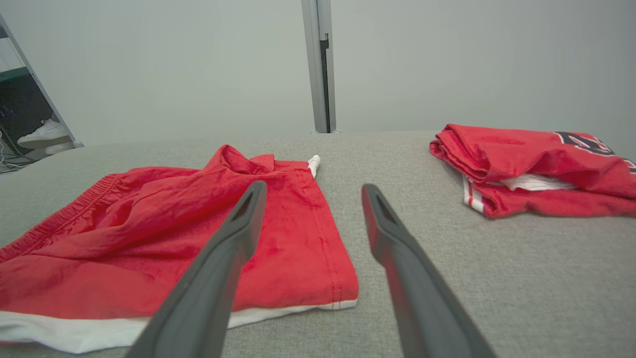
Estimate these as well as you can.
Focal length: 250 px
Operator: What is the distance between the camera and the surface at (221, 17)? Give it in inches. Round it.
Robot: 24 inches or so.
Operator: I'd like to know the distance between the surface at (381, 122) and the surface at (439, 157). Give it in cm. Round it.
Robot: Best guess: 40 centimetres.
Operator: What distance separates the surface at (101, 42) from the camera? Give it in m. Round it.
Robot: 0.71 metres, roughly.
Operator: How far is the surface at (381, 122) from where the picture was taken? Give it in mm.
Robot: I'd say 707 millimetres.
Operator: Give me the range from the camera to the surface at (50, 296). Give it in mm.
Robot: About 178 millimetres from the camera.
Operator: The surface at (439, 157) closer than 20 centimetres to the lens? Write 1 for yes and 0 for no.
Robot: 0
